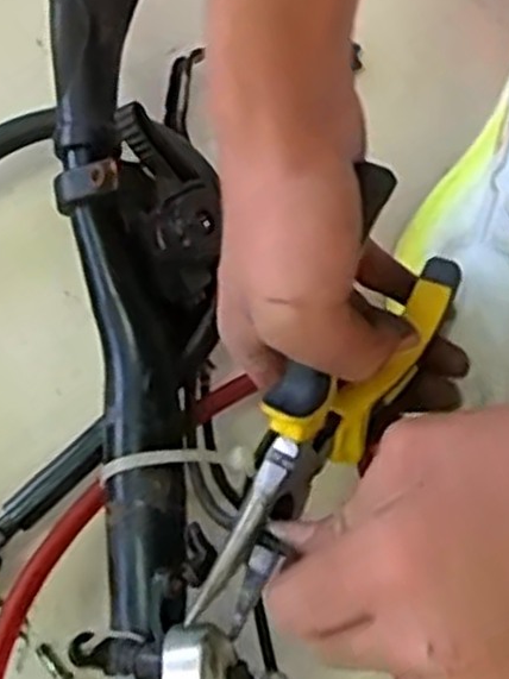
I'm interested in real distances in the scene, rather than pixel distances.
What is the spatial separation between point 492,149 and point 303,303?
177mm

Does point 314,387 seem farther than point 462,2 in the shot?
No

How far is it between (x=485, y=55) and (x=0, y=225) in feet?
0.884

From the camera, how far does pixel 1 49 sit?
0.452 m

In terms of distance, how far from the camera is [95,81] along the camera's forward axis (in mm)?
367

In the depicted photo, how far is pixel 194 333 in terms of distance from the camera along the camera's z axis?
38.4cm

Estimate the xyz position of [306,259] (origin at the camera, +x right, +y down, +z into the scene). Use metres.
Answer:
(0.015, -0.023, 0.255)

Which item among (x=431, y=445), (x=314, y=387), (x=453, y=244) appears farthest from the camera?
(x=453, y=244)

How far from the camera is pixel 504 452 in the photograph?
0.251 metres

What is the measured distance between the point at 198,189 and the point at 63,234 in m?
0.091

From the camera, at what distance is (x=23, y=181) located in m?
0.438

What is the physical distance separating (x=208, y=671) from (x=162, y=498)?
0.222ft

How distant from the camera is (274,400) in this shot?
0.973ft

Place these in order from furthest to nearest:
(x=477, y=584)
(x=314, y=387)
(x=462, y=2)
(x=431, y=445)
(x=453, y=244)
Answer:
(x=462, y=2) > (x=453, y=244) > (x=314, y=387) > (x=431, y=445) > (x=477, y=584)

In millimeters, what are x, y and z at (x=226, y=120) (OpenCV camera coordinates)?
(-8, -65, 256)

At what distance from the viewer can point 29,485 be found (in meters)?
0.378

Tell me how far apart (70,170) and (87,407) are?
108mm

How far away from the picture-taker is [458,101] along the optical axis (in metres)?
0.449

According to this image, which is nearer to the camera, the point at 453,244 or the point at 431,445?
the point at 431,445

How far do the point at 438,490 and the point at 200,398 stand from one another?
16.2 centimetres

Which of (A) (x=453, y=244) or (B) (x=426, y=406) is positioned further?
(A) (x=453, y=244)

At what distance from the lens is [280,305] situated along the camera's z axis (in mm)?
256

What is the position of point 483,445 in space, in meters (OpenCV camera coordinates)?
(0.065, 0.029, 0.256)
